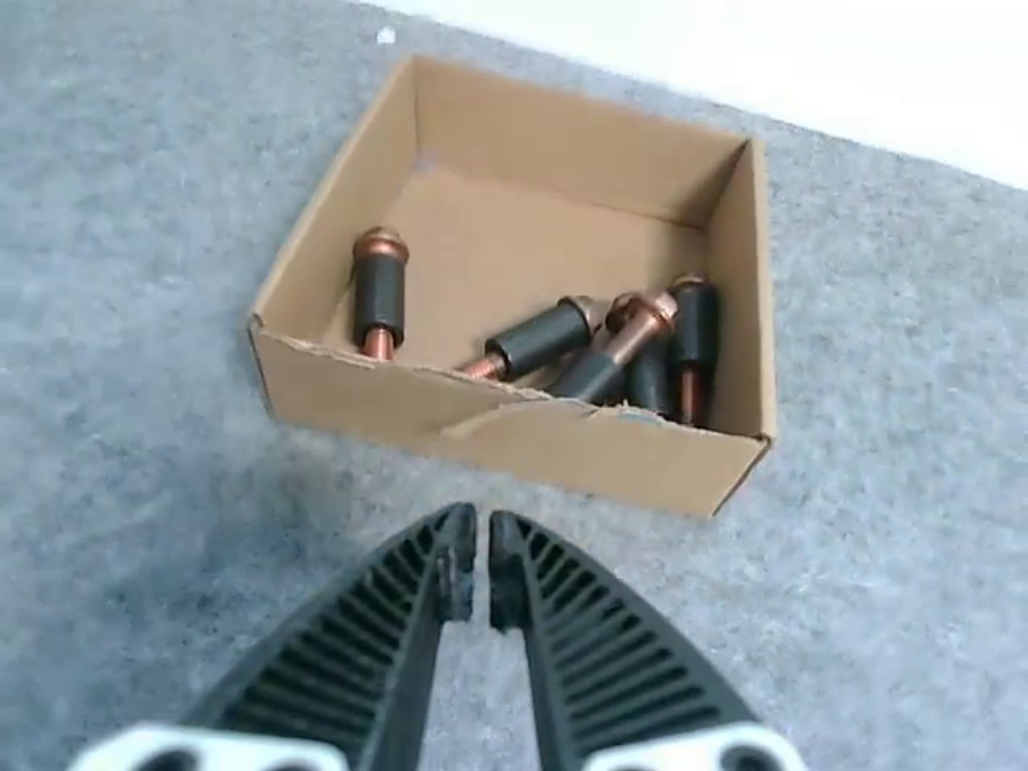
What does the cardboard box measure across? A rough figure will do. around 0.15 metres
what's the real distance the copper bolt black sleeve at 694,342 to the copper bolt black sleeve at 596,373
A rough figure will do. around 0.04 metres
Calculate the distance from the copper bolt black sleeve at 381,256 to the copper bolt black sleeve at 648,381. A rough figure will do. around 0.11 metres
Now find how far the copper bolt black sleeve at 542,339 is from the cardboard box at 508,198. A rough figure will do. around 0.10 metres
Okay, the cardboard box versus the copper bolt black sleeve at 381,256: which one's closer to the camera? the copper bolt black sleeve
